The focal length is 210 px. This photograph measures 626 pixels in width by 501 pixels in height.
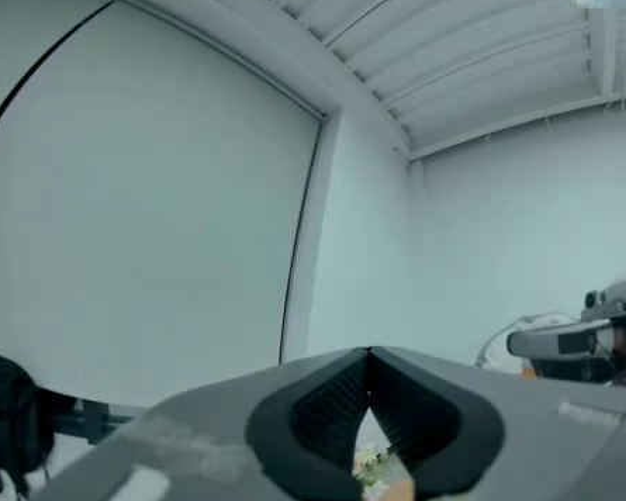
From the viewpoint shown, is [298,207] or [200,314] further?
[298,207]

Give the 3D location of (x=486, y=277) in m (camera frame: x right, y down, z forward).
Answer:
(1.229, 0.224, 1.208)

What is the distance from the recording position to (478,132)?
4.216 ft

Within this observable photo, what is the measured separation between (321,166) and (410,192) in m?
1.019

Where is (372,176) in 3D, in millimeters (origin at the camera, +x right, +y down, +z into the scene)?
(430, -556, 1481)

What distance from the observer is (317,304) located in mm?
1066

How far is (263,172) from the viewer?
46.36 inches

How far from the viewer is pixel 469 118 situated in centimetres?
133.0

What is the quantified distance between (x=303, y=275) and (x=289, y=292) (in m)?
0.135

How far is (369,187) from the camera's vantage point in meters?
1.443

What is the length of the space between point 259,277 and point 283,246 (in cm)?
22.0

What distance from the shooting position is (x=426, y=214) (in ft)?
5.564

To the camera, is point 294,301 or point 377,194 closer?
point 294,301

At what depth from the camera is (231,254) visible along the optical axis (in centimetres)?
103.7

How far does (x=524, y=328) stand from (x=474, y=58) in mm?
1822

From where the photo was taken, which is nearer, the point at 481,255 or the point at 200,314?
the point at 200,314

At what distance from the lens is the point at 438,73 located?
1.107 metres

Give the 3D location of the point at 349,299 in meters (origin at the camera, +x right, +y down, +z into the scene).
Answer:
(0.204, 0.282, 1.197)

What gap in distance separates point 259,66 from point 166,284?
1394 mm

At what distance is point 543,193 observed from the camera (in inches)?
36.62

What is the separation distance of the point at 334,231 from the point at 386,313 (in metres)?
0.690
